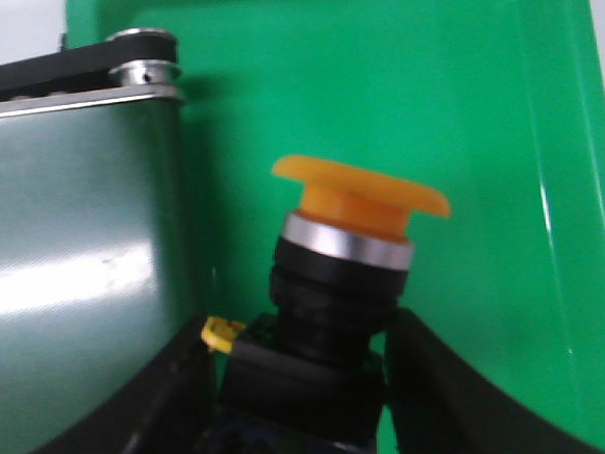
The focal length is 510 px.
Of the spot at pixel (212, 444) and the spot at pixel (418, 266), which is a longer way from the camera? Answer: The spot at pixel (418, 266).
Find the depth of the spot at pixel (467, 303). Answer: Its depth is about 269 mm.
Estimate how far from the lens the spot at pixel (458, 341) is. Answer: Its depth is about 267 mm.
How far into the scene is the spot at pixel (387, 7), counting from the camera? Answer: Estimated at 265 mm.
Does the gap between the lens and the spot at pixel (258, 164) exceed 100 mm? Answer yes or no. Answer: Yes.
Calculate the distance from the spot at pixel (467, 303) to the spot at pixel (418, 266). Answer: Around 33 mm, point to point.
